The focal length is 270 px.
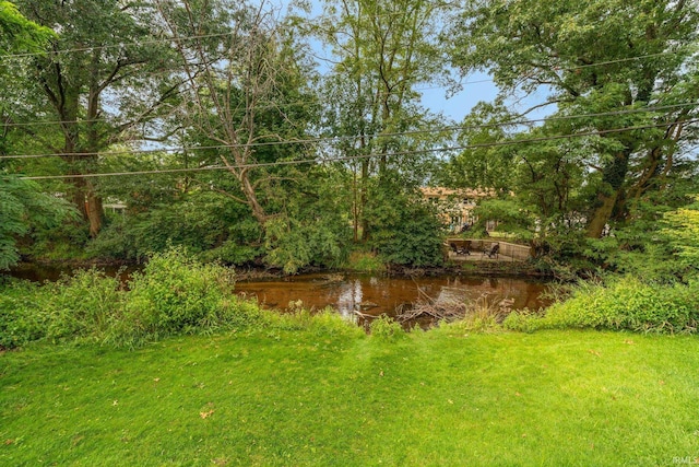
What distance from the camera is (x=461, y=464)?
234 cm

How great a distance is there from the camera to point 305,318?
17.6 feet

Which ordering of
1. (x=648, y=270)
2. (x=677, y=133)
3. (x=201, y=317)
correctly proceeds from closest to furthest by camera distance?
(x=201, y=317), (x=648, y=270), (x=677, y=133)

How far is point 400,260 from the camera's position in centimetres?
1140

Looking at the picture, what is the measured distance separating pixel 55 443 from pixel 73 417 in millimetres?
351

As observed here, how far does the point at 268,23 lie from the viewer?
326 inches

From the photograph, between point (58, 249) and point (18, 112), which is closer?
point (18, 112)

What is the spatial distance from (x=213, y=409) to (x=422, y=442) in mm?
2219

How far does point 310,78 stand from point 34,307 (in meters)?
11.1

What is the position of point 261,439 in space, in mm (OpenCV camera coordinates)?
(-847, 1977, 2588)

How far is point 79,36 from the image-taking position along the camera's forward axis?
29.1ft

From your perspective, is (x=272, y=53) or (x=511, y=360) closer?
(x=511, y=360)

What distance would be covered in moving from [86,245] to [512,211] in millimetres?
17343

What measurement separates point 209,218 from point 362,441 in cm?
999

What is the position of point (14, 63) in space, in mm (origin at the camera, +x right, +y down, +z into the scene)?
(-10781, -5452, 8656)

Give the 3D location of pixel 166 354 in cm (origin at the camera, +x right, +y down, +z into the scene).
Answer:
(-273, 181, 401)

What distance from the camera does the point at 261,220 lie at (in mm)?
10797

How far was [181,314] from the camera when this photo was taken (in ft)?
15.1

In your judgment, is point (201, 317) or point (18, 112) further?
point (18, 112)

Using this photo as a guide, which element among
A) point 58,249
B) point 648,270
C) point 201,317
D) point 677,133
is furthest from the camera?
point 58,249

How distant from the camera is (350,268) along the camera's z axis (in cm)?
1178

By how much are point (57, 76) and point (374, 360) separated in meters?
15.3

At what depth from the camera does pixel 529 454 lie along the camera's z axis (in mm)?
2428
